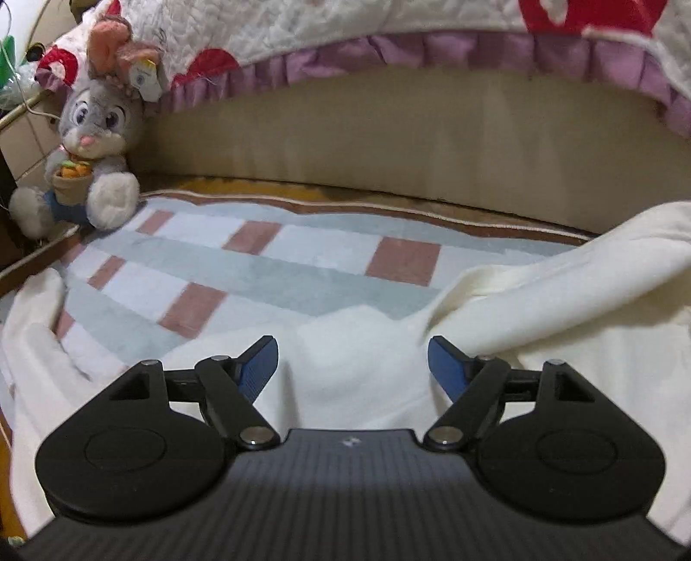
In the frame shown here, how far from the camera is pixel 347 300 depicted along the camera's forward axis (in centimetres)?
29.9

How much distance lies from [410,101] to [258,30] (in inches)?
8.51

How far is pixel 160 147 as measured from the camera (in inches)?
22.93

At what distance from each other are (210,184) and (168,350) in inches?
14.66

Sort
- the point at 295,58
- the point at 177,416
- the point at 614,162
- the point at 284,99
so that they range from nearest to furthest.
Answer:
the point at 177,416
the point at 614,162
the point at 295,58
the point at 284,99

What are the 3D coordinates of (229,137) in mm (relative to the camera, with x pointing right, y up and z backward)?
(-201, 221, -485)

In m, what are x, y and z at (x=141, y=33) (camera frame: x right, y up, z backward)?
(-0.368, 0.417, -0.361)

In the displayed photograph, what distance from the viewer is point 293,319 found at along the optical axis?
292 millimetres

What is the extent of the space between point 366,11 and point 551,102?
209mm

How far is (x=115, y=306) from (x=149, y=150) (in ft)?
1.446

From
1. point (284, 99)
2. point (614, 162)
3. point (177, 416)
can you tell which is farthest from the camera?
point (284, 99)

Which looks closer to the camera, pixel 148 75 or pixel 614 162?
pixel 614 162

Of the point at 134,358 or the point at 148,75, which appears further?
the point at 148,75

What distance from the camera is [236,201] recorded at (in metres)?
0.480

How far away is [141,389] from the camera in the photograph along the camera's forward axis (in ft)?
0.249

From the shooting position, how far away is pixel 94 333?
31.6cm

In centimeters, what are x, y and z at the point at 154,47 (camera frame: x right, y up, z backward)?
(-33.3, 38.0, -37.5)

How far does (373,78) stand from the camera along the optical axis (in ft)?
1.050

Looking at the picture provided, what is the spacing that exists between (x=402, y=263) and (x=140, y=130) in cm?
59.4

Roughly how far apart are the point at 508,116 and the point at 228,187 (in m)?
0.455

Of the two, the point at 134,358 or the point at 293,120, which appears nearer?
the point at 134,358

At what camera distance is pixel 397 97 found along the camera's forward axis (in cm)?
32.8

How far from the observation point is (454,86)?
289 millimetres
